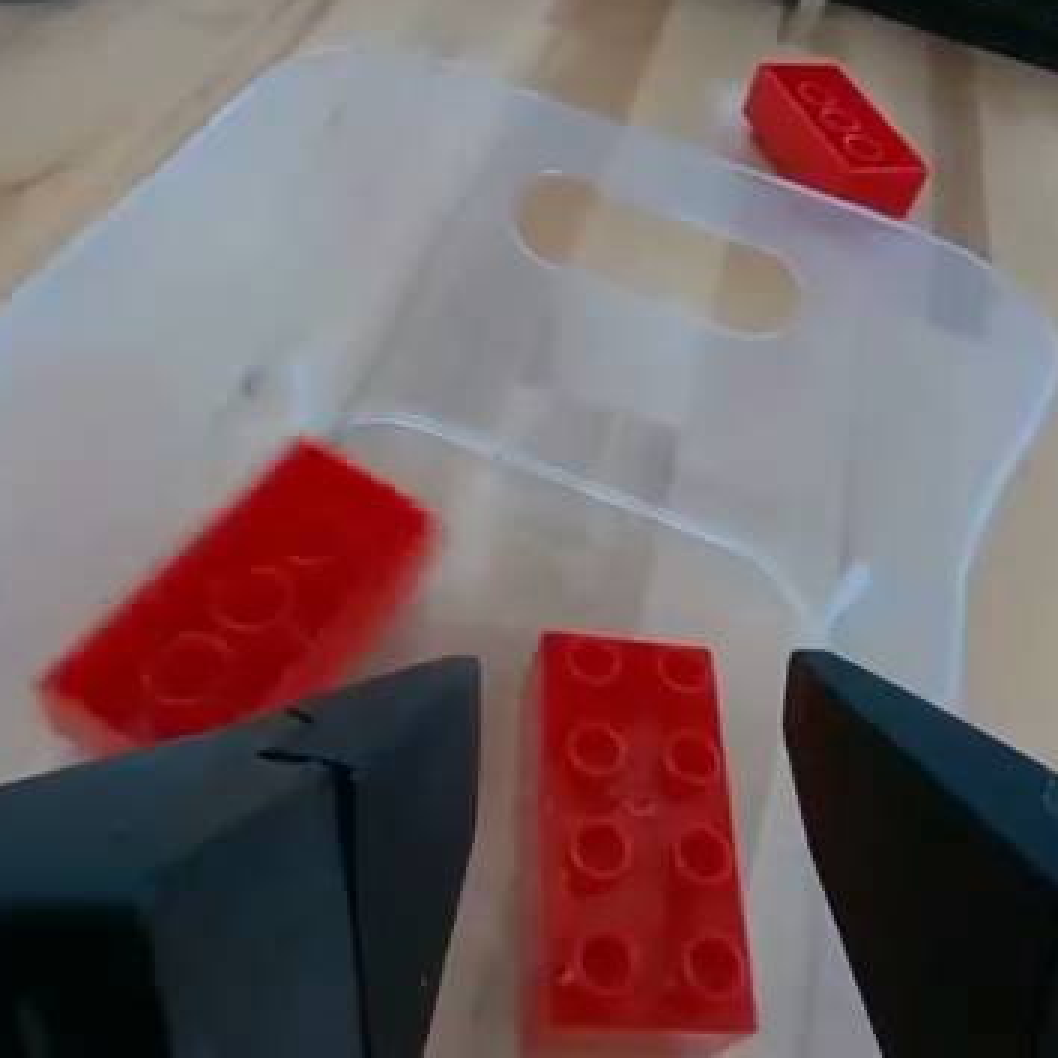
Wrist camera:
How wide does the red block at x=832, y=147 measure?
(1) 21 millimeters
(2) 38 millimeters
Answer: 2
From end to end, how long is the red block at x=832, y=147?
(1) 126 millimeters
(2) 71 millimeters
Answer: 2
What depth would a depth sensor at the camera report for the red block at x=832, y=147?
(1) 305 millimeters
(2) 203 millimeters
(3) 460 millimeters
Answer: 1
